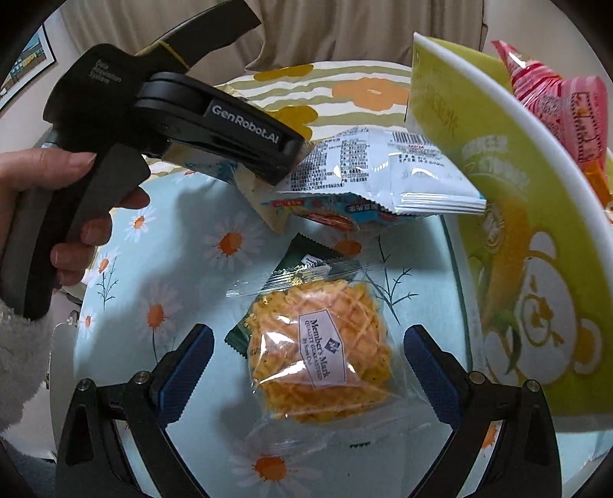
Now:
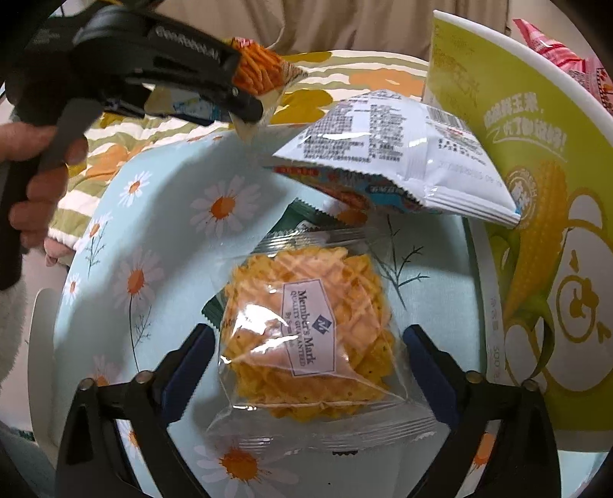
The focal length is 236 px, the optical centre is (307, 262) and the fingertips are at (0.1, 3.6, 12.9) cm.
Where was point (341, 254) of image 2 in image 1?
[342, 286]
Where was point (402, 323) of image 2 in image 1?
[396, 336]
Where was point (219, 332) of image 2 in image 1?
[245, 357]
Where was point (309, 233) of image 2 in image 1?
[314, 268]
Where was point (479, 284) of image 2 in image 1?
[464, 296]
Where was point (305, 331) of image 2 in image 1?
[319, 352]
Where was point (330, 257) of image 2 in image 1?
[333, 289]
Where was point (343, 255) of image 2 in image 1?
[344, 286]
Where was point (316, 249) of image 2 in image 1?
[322, 283]
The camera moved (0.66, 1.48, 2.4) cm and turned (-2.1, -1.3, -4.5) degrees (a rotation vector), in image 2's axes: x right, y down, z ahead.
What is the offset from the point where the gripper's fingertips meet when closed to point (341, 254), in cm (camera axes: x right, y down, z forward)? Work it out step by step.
Match in image 1: (342, 286)
Lens distortion: small
With the camera's turn undone = (342, 286) rotated by (2.1, 1.3, 4.5) degrees = (346, 280)
Shift in y = 280 - 254 = 26 px
Pixels from centre = 280 - 262 = 18 px
Depth = (focal length * move down - pixels from centre * move ahead) / shift = (236 * 1.48 - 18 * 2.4) / 26 = (349.28 - 43.2) / 26 = 306.08 / 26 = 11.8 cm
Right of the camera = (x - centre x) * depth / focal length = (341 - 307) * 11.8 / 236 = 1.7 cm
Down from the camera = (y - centre y) * depth / focal length = (254 - 262) * 11.8 / 236 = -0.4 cm
From the fingertips = (right, down, depth) - fingertips = (1.7, -0.4, 11.8) - (0.1, 3.6, 12.9) = (1.6, -4.0, -1.1) cm
Between the fingers? no
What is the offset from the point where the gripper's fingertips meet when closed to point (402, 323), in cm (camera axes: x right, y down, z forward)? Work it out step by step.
Match in image 1: (396, 336)
Lens distortion: too large to triangulate
Depth by eye ≈ 12.1 cm
Right of the camera ≈ 5.3 cm
Down from the camera ≈ 3.4 cm
From the fingertips = (right, down, depth) - fingertips = (5.3, 3.4, 12.1) - (0.1, 3.6, 12.9) = (5.2, -0.2, -0.8) cm
Between the fingers? no
